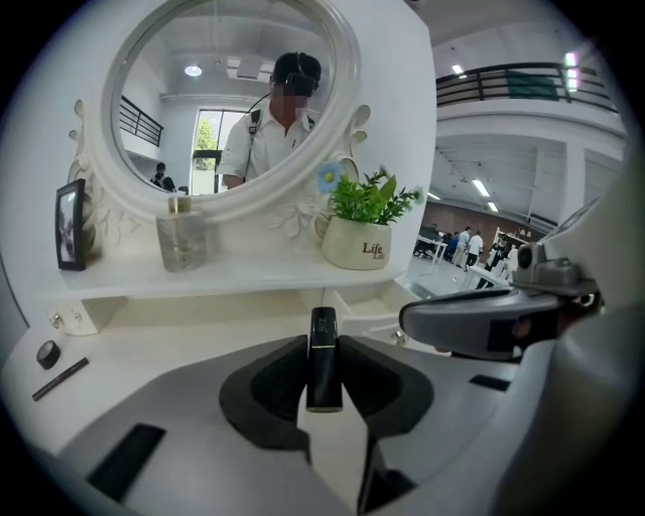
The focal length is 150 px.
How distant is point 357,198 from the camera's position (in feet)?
0.621

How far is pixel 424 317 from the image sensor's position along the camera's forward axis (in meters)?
0.084

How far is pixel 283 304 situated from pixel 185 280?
171mm

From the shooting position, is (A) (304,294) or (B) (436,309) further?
(A) (304,294)

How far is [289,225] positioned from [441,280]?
4196 mm

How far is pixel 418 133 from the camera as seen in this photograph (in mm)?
360

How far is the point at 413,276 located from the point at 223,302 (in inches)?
147.35

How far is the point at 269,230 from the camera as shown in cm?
27.2

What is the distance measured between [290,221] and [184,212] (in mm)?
175

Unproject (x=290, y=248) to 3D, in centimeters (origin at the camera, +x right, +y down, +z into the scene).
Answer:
(-5.9, -2.3, 29.9)

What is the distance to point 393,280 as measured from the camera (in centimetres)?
28.0

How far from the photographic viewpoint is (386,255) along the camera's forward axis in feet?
0.848

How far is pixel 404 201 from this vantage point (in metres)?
0.240

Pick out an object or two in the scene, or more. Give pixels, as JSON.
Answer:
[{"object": "slim lipstick", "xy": [323, 366]}]

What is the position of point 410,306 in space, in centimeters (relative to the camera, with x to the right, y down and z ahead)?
(6.7, 3.5, 10.0)

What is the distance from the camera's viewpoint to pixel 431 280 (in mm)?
3070

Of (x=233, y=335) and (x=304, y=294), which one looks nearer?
(x=233, y=335)

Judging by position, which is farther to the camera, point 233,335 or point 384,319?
point 233,335
